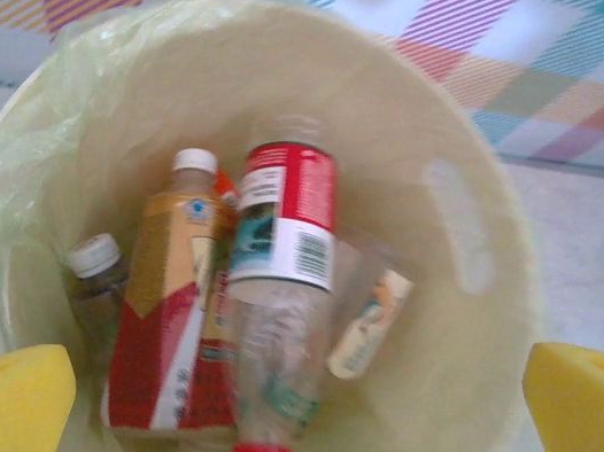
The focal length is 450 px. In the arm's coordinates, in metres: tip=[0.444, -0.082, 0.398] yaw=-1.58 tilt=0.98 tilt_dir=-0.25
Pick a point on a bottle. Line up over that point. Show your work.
Bottle: pixel (281, 265)
Spot straight below the gripper: (188, 407)
Gap right in the image ≈ 0.038 m
Gap up in the image ≈ 0.070 m
Image right, in the arm's axes = (cos(yaw), sin(yaw)) = (cos(-1.58), sin(-1.58)) = (-0.009, -1.000)
Image up, in the arm's axes = (-sin(yaw), cos(yaw)) = (1.000, -0.009)
Move = gap right × image right + gap up × image up = 0.038 × (-0.009, -1.000) + 0.070 × (1.000, -0.009) = (0.070, -0.039) m
Target = tip + move = (0.444, -0.082) + (0.070, -0.039) = (0.514, -0.121) m
Distance to move = √(0.070² + (-0.039)²) = 0.080 m
Lined up already (within 0.02 m)? 0.080 ≥ 0.02, so no
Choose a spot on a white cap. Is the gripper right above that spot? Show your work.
White cap: pixel (95, 254)
Spot straight below the gripper: (188, 407)
Gap right in the image ≈ -0.065 m
Gap up in the image ≈ 0.096 m
Image right, in the arm's axes = (cos(yaw), sin(yaw)) = (cos(-1.58), sin(-1.58)) = (-0.009, -1.000)
Image up, in the arm's axes = (-sin(yaw), cos(yaw)) = (1.000, -0.009)
Move = gap right × image right + gap up × image up = -0.065 × (-0.009, -1.000) + 0.096 × (1.000, -0.009) = (0.097, 0.064) m
Target = tip + move = (0.444, -0.082) + (0.097, 0.064) = (0.541, -0.018) m
Distance to move = √(0.097² + 0.064²) = 0.116 m
Lined up (within 0.02 m)? 0.116 ≥ 0.02, so no
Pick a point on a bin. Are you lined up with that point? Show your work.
Bin: pixel (164, 78)
Spot straight below the gripper: (188, 407)
Gap right in the image ≈ -0.038 m
Gap up in the image ≈ 0.170 m
Image right, in the arm's axes = (cos(yaw), sin(yaw)) = (cos(-1.58), sin(-1.58)) = (-0.009, -1.000)
Image up, in the arm's axes = (-sin(yaw), cos(yaw)) = (1.000, -0.009)
Move = gap right × image right + gap up × image up = -0.038 × (-0.009, -1.000) + 0.170 × (1.000, -0.009) = (0.170, 0.036) m
Target = tip + move = (0.444, -0.082) + (0.170, 0.036) = (0.614, -0.046) m
Distance to move = √(0.170² + 0.036²) = 0.174 m
Lined up (within 0.02 m)? 0.174 ≥ 0.02, so no
